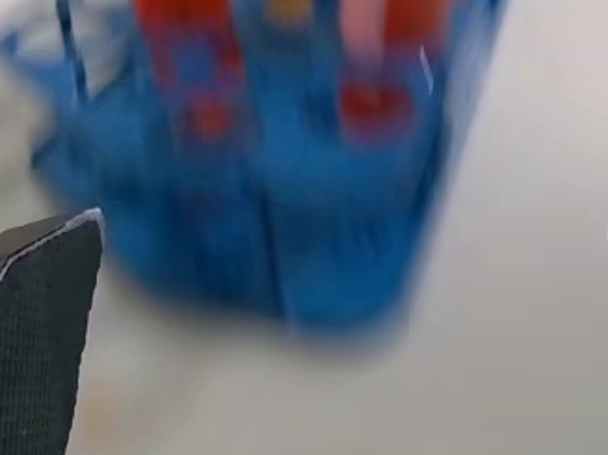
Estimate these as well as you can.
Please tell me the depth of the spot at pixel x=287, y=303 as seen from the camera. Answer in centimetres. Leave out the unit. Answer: 17.6
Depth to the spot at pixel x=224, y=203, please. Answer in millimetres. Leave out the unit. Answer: 171
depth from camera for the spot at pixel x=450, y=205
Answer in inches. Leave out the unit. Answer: 7.9
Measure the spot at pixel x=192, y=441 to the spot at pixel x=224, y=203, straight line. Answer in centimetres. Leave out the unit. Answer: 5.2
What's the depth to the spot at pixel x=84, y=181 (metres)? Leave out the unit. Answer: 0.201
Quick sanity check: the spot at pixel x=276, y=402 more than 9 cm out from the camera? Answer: yes
